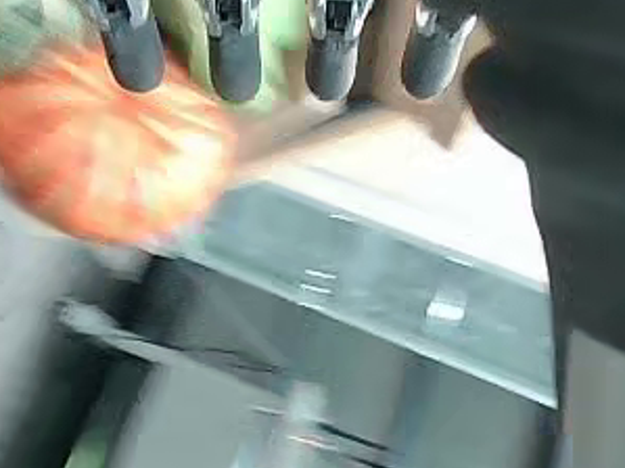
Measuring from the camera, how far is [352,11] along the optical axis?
6.26 inches

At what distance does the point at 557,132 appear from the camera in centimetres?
6.3

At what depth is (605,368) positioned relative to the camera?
2.92 inches

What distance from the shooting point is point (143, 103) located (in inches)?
22.58

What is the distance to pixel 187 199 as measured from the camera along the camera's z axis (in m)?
0.625

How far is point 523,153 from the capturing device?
67mm

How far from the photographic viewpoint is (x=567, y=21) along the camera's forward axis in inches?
2.17

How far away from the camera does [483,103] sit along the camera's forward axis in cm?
6.8

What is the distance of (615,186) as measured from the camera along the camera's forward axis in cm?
6.1
